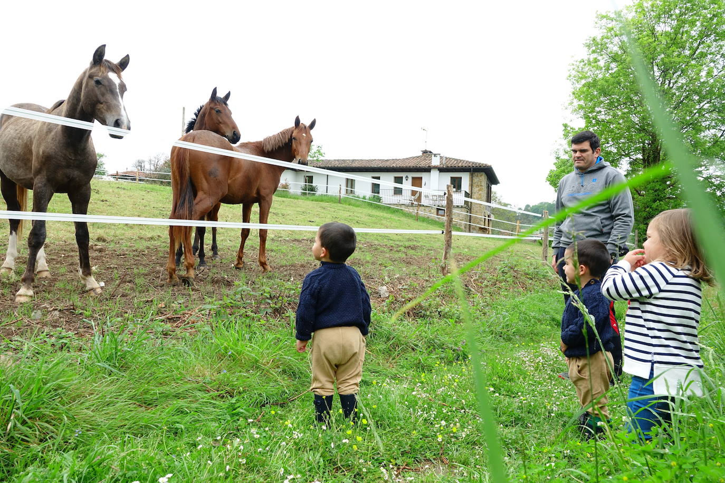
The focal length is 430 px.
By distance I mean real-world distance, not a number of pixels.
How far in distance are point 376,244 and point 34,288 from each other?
7.32 meters

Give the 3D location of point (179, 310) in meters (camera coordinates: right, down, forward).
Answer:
(-1.55, 0.58, 3.62)

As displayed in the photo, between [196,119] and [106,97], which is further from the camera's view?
[196,119]

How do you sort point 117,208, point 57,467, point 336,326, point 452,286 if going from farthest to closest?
point 117,208 > point 452,286 > point 336,326 > point 57,467

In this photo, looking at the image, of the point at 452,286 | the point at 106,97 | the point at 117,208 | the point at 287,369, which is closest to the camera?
the point at 287,369

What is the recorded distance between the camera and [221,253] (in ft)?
23.1

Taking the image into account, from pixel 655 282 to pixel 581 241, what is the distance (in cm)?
77

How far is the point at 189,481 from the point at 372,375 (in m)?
1.74

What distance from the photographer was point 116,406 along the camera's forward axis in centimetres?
217

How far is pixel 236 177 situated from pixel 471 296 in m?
3.52

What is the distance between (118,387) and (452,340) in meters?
2.79

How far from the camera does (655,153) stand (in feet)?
57.5

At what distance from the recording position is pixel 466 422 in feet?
8.30

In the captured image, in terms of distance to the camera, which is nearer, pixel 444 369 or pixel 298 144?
pixel 444 369

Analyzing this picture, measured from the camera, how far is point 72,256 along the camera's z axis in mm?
5527

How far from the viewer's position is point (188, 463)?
1.80 m

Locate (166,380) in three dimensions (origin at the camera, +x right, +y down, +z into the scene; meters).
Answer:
(-1.16, 0.82, 2.54)

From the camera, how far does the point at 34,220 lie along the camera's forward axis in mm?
3885

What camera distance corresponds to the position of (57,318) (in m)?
3.22

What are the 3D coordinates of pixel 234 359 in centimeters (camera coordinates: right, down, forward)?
(-89, 81, 296)

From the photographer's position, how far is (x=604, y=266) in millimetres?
2572

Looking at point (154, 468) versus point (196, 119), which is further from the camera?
point (196, 119)

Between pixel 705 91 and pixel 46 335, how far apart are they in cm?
2228
